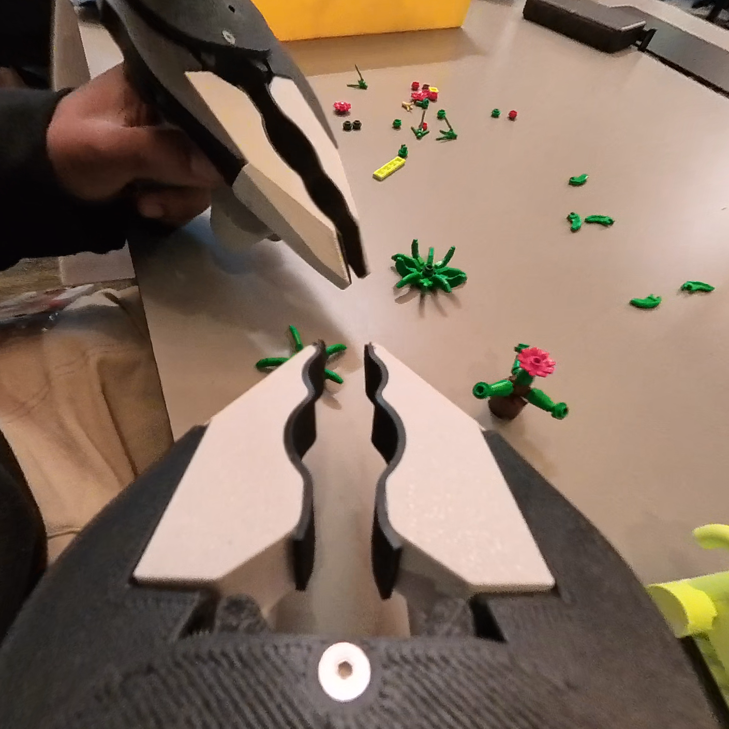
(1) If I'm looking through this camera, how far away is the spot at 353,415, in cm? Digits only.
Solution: 19.6
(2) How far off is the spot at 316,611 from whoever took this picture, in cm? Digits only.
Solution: 14.6
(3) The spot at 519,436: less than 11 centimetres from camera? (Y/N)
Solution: N
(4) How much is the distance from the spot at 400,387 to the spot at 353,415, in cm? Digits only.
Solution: 9.1
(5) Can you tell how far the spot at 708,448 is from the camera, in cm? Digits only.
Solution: 20.3
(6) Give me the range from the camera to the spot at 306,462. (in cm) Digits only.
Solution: 18.0
